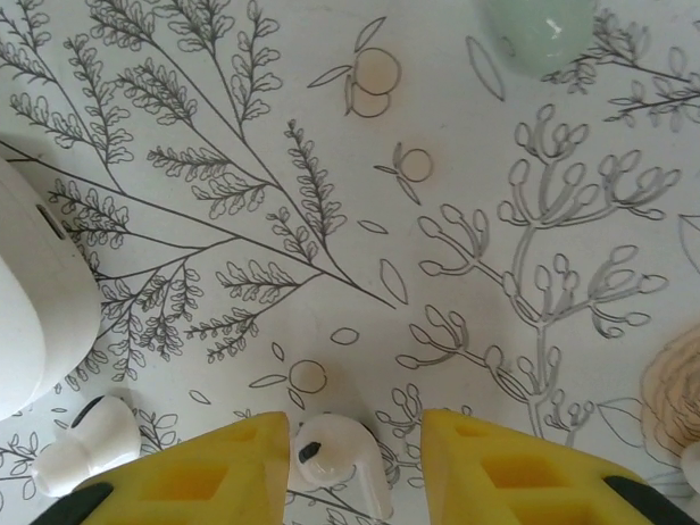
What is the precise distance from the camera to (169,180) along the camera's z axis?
0.317 ft

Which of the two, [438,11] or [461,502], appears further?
[438,11]

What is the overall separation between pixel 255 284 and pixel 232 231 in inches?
0.52

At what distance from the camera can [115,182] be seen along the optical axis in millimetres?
97

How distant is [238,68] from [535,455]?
0.09 meters

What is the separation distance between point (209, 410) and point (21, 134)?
76 millimetres

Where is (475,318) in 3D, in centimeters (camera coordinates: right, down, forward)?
(2.8, 1.3, 10.0)

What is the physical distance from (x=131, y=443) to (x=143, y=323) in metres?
0.03

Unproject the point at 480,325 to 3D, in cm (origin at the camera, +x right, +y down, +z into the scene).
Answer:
(3.0, 1.4, 10.1)

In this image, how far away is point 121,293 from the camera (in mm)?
104

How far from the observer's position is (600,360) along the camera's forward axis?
0.332 ft

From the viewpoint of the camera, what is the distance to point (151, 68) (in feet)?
0.30

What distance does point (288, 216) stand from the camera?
0.319 ft

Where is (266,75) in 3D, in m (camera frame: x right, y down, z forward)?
(-0.017, -0.038, 0.091)

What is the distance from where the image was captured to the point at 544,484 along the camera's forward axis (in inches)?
2.73

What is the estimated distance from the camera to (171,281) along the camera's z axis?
10.2 centimetres

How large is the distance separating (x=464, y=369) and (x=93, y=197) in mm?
93

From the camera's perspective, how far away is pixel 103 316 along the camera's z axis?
0.345 ft

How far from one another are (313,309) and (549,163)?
60 mm

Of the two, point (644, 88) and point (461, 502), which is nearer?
point (461, 502)
